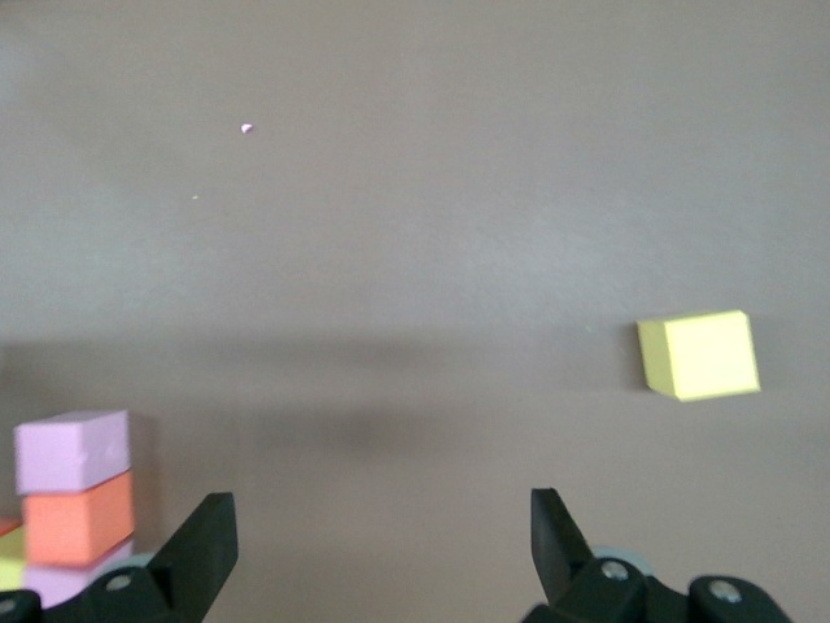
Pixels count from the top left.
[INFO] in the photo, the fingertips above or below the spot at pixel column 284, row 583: above
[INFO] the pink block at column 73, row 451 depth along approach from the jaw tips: 10 inches
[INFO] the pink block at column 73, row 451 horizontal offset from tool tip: left: 11 inches
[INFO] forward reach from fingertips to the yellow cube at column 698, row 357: 8 inches
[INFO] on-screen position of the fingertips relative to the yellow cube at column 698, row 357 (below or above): below
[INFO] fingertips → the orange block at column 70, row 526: 17 inches
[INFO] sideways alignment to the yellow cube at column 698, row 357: right: 9 inches
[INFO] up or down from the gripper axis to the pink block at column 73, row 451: down
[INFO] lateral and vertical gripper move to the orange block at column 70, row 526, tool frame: left: 11 inches and down: 6 inches
